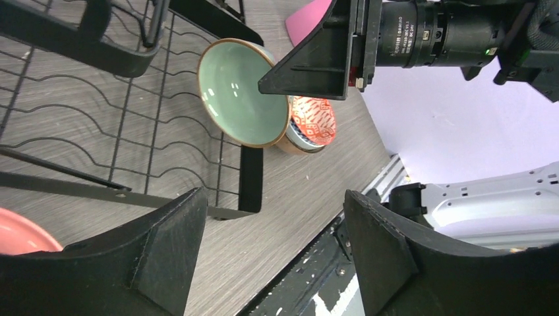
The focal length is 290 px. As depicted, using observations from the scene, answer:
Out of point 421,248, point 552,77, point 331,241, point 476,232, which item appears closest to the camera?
point 421,248

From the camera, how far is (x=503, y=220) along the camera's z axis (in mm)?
660

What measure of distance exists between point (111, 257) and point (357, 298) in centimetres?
55.2

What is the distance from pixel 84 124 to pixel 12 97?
0.06 metres

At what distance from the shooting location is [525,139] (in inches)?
24.82

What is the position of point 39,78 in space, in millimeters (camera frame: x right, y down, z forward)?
(-239, -80, 280)

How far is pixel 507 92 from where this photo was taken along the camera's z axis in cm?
61.9

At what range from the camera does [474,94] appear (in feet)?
2.16

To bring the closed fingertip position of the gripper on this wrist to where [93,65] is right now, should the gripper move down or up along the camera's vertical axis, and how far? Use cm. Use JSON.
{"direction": "up", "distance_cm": 5.4}

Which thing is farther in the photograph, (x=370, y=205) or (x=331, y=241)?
(x=331, y=241)

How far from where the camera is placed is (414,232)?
8.4 cm

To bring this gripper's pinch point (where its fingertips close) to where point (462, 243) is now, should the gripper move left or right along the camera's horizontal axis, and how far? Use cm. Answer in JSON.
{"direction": "right", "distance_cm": 5.3}

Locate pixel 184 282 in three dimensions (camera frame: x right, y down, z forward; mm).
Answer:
(-38, 50, 114)

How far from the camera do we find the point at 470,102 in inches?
26.29

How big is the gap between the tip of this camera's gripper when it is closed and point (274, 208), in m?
0.32

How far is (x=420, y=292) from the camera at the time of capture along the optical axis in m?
0.07

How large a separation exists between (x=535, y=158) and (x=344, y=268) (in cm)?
50.9

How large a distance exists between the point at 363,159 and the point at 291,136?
1.061 ft

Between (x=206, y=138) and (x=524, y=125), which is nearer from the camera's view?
(x=206, y=138)

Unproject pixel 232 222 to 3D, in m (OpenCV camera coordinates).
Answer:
(-0.066, 0.090, 0.400)

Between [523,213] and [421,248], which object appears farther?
[523,213]

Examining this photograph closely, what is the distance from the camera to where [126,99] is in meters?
0.33

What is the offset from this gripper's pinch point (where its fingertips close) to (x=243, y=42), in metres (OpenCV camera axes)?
(-0.031, -0.129, 0.121)

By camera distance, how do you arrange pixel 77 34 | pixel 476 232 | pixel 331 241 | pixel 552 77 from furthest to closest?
pixel 476 232 → pixel 331 241 → pixel 552 77 → pixel 77 34

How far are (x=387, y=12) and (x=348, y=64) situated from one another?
6.3 centimetres

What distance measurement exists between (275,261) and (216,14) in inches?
14.76

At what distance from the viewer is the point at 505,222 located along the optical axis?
657 millimetres
